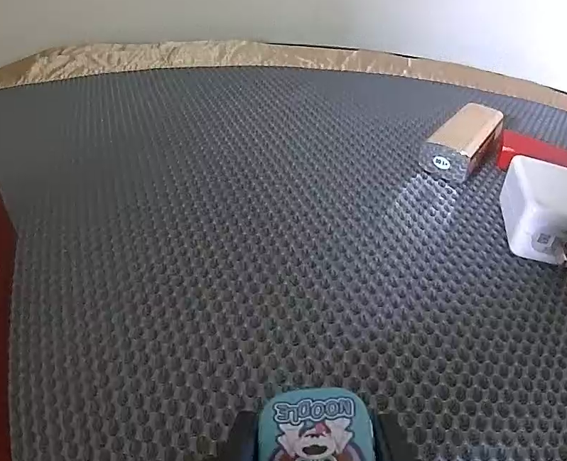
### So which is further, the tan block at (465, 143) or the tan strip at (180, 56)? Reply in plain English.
I think the tan strip.

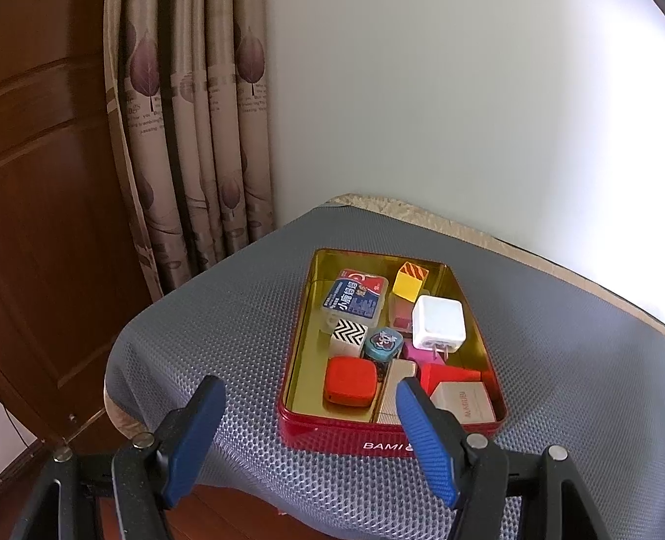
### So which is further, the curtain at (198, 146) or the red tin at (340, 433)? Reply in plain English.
I think the curtain.

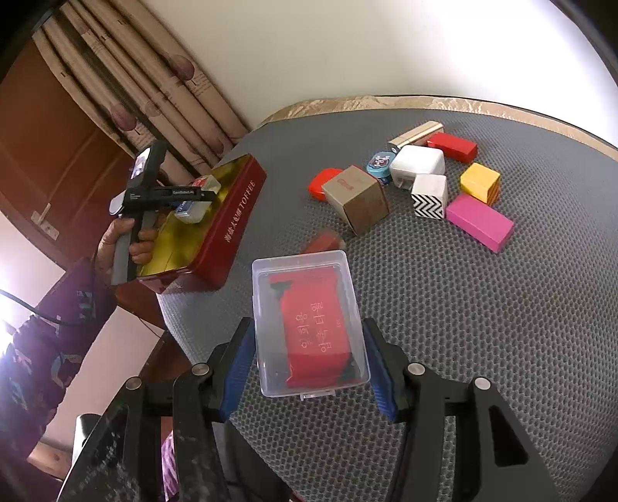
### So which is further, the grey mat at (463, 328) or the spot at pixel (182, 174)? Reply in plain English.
I think the spot at pixel (182, 174).

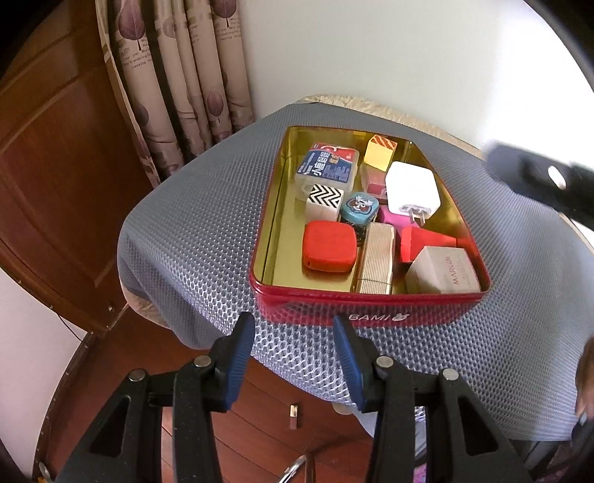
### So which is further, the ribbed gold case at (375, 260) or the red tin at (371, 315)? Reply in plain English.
I think the ribbed gold case.

